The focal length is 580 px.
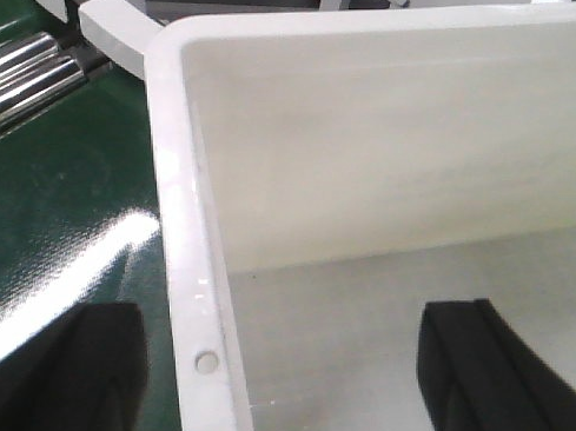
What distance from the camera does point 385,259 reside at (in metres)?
0.45

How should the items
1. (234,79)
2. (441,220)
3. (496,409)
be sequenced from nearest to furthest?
(496,409) < (234,79) < (441,220)

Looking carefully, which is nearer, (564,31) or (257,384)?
(564,31)

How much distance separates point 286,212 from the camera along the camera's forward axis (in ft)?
1.21

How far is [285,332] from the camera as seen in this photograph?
406mm

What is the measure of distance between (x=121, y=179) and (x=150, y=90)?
25.2 cm

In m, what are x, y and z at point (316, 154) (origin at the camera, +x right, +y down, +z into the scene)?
(0.016, -0.034, 0.325)

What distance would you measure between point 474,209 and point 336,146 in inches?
5.78

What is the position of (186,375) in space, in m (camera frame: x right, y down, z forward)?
(-0.029, 0.045, 0.167)

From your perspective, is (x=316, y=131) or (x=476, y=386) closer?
(x=476, y=386)

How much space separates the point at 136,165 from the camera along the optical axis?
0.48 meters

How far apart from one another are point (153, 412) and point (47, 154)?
0.23 metres

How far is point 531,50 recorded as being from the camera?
0.29m

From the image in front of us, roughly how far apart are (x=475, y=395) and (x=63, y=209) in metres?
0.41

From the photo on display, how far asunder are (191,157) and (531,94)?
8.10 inches

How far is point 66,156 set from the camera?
18.58 inches

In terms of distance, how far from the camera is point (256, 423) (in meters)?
0.37

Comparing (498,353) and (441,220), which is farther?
(441,220)

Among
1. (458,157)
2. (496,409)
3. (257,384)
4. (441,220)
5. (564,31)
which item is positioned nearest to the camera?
(496,409)

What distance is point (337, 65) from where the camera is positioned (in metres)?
0.27

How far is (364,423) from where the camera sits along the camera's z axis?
15.06 inches

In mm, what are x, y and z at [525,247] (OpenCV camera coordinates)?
(188, 26, 469)
